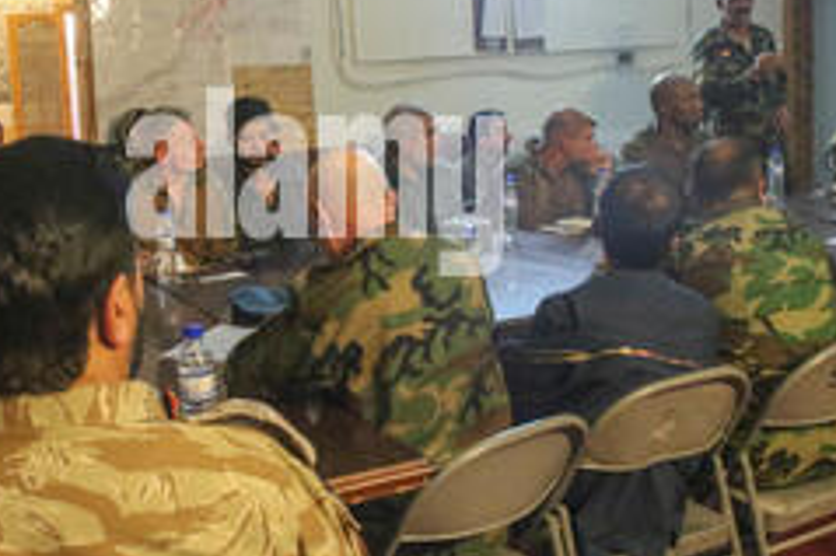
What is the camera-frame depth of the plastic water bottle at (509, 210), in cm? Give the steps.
Edges: (509, 166), (508, 246)
Physical size parallel to the image plane ≈ 32.4 cm
Size in pixels = √((509 − 508)² + (246 − 166)²) = 80 px
Focal length ≈ 1030 px
Distance from the camera = focal length × physical size ÷ size in pixels = 1030 × 32.4 ÷ 80 = 417.1 cm
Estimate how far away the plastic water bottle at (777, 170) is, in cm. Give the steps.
Edges: (777, 145), (778, 202)
Physical size parallel to the image plane ≈ 23.2 cm
Size in pixels = √((778 − 777)² + (202 − 145)²) = 57 px
Distance from the camera = focal length × physical size ÷ size in pixels = 1030 × 23.2 ÷ 57 = 419.2 cm
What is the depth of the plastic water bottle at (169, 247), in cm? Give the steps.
Edges: (170, 212), (167, 281)
Physical size parallel to the image plane ≈ 22.6 cm
Size in pixels = √((170 − 167)² + (281 − 212)²) = 69 px
Distance from the camera = focal length × physical size ÷ size in pixels = 1030 × 22.6 ÷ 69 = 337.4 cm
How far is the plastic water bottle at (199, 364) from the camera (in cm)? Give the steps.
Edges: (194, 324), (196, 414)
Physical size parallel to the image plane ≈ 17.6 cm
Size in pixels = √((196 − 194)² + (414 − 324)²) = 90 px
Distance from the camera = focal length × physical size ÷ size in pixels = 1030 × 17.6 ÷ 90 = 201.4 cm
